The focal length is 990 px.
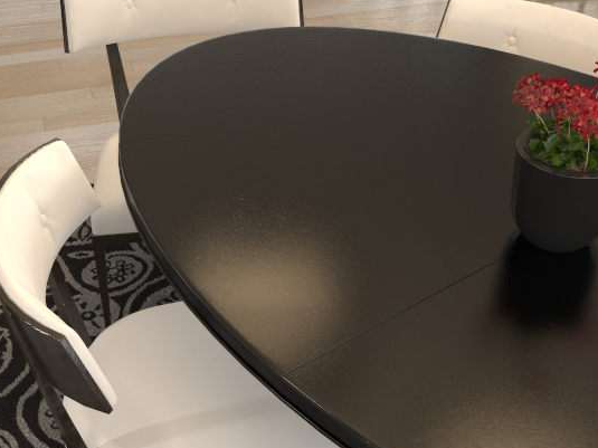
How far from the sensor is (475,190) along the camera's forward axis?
6.16 feet

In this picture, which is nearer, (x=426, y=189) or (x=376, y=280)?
(x=376, y=280)

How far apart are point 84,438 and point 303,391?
63 cm

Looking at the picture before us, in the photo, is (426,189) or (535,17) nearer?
(426,189)

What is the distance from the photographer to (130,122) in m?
2.09

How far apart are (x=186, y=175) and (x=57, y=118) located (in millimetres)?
1987

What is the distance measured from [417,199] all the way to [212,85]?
0.61 m

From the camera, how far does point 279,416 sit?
5.98 feet

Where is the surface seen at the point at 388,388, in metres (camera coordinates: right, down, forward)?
(0.13, 0.24, 1.42)

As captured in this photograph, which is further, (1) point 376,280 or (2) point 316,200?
(2) point 316,200

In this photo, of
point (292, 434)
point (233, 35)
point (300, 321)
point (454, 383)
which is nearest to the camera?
point (454, 383)

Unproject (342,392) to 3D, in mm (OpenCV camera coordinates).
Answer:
(63, 243, 1410)

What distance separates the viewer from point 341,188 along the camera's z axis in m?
1.88

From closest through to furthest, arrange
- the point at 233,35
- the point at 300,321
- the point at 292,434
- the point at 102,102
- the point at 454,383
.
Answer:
the point at 454,383 < the point at 300,321 < the point at 292,434 < the point at 233,35 < the point at 102,102

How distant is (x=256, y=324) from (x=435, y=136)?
694mm

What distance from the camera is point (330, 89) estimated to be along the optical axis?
2.22 metres

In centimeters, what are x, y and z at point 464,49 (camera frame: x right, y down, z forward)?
(38, -40, 239)

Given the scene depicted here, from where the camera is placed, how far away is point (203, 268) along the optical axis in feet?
5.45

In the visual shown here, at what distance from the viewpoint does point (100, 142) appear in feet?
11.8

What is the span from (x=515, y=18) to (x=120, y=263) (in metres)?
1.30

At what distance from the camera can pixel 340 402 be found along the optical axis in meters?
1.39

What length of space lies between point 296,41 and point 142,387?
95 centimetres

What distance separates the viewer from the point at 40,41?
4.32m
